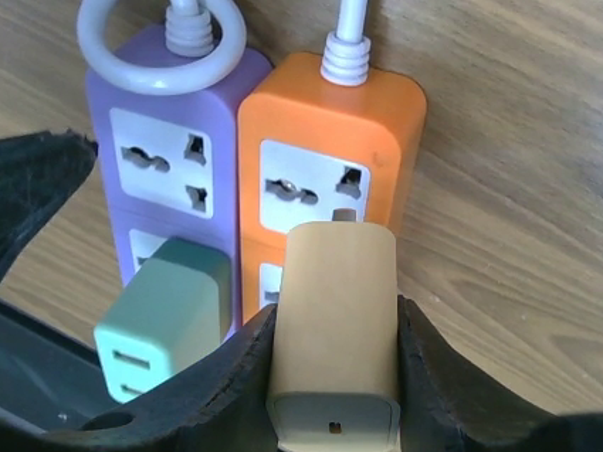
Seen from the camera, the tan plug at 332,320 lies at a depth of 4.7 inches.
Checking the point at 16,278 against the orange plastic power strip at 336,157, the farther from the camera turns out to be the point at 16,278.
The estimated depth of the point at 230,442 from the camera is 3.5 inches.
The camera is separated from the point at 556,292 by 7.8 inches.
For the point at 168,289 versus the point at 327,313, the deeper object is the point at 168,289.
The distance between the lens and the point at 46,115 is 9.7 inches.
